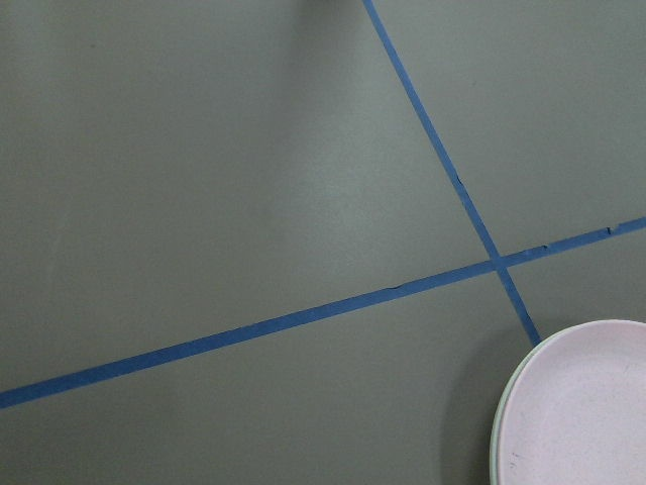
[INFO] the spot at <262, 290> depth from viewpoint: 343 millimeters.
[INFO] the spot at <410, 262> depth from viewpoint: 375 millimeters.
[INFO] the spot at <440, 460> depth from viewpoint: 318 millimeters.
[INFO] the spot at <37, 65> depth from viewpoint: 385 millimeters.
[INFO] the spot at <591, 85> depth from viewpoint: 504 millimeters.
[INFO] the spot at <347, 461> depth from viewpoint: 306 millimeters.
